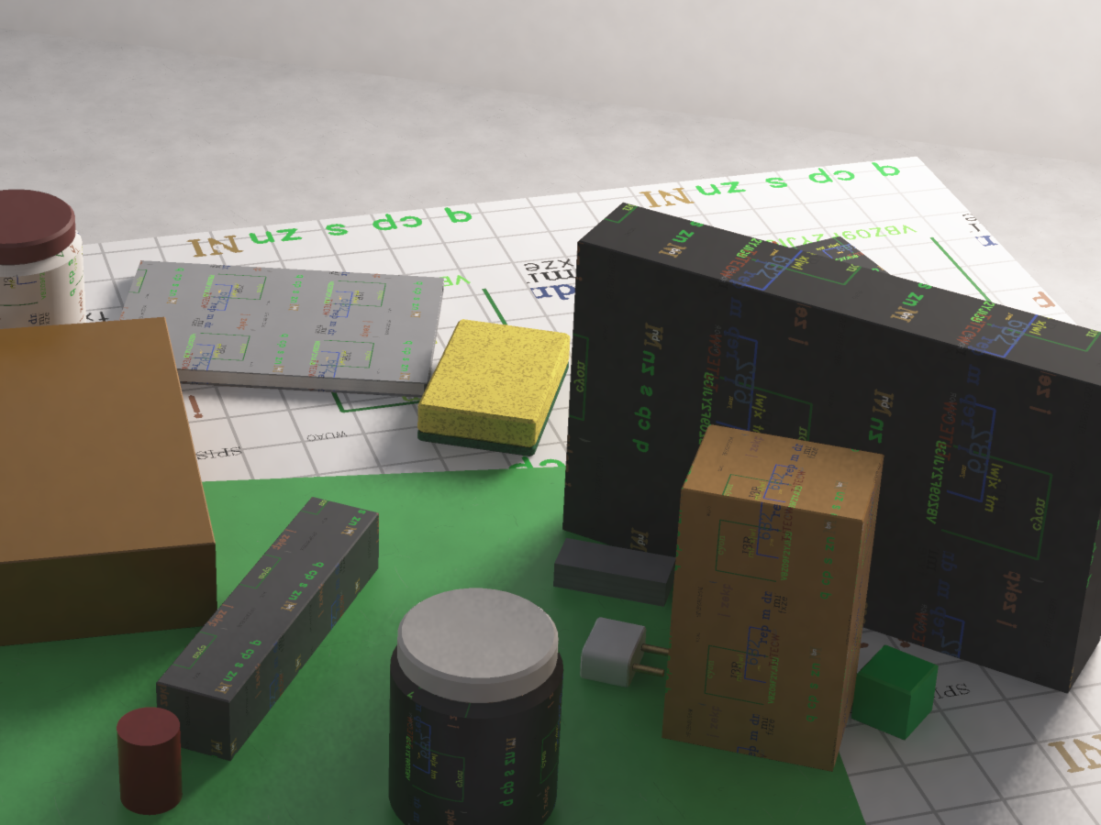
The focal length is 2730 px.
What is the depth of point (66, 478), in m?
1.517
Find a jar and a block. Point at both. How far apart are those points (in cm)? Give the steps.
Jar: at (474, 711), depth ≈ 129.8 cm
Block: at (895, 692), depth ≈ 142.4 cm
Offset in the image plane ≈ 21.6 cm
Depth offset = 142.4 − 129.8 = 12.6 cm
Straight-line distance = √(offset in the image plane² + depth offset²) = √(21.6² + 12.6²) = 25.0 cm
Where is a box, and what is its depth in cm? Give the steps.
Pixel: (770, 595)
Edge pixels: (747, 754), (786, 438)
Span in the image = √((786 − 747)² + (754 − 438)²) = 318 px
True span ≈ 16.8 cm
Distance = focal length × true span ÷ span in the image = 2730 × 16.8 ÷ 318 = 144.2 cm
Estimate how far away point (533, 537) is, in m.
1.584
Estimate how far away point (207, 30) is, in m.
4.203
